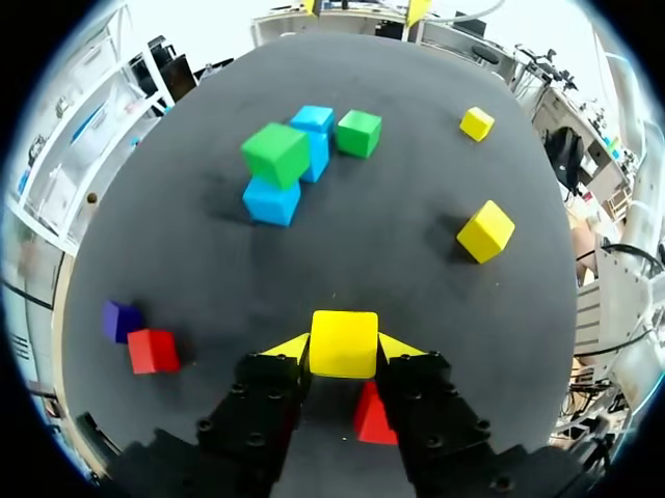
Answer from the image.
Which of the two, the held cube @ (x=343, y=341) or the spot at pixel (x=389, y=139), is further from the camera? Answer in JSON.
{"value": "spot at pixel (x=389, y=139)"}
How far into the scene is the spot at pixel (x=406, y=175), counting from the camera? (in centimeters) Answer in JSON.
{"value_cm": 17.7}
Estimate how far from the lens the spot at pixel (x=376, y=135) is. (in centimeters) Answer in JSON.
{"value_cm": 17.2}
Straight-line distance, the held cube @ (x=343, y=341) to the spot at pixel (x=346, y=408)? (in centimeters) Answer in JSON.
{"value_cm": 6.4}
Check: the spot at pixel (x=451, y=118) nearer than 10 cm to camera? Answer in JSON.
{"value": false}
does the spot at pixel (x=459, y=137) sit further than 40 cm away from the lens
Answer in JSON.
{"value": false}
